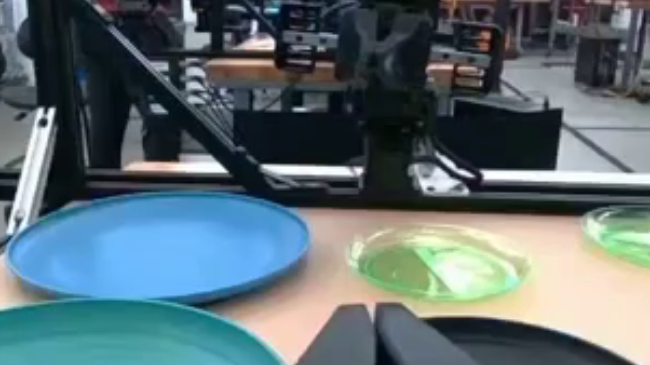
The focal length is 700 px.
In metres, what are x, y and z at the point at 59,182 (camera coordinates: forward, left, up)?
(0.775, 0.297, 0.000)

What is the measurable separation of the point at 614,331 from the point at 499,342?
0.340 feet

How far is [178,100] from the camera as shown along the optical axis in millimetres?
749

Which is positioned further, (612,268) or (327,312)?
(612,268)

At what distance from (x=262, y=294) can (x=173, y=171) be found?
348 mm

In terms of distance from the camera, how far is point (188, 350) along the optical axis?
0.436 m

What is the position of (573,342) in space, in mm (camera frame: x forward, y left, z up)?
(438, -154, -100)

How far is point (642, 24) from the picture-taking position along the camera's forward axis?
5230 mm

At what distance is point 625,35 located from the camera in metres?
5.280

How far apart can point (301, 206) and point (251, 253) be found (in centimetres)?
16.1

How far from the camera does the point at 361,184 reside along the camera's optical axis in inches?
30.29

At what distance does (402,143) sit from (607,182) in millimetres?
263

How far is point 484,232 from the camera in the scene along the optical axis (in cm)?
69.3

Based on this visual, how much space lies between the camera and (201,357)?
43.0cm

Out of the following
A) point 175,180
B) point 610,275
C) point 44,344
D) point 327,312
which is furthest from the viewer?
point 175,180

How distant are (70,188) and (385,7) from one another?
1.353 ft

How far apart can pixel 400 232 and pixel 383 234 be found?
0.019m

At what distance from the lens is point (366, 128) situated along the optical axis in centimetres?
74.4

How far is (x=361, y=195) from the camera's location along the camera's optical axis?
758mm

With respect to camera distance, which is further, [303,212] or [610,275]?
[303,212]

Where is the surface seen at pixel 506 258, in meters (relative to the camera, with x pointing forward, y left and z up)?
(0.618, -0.157, -0.067)

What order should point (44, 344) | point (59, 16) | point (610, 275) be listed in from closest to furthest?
point (44, 344), point (610, 275), point (59, 16)

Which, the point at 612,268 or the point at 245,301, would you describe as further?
the point at 612,268
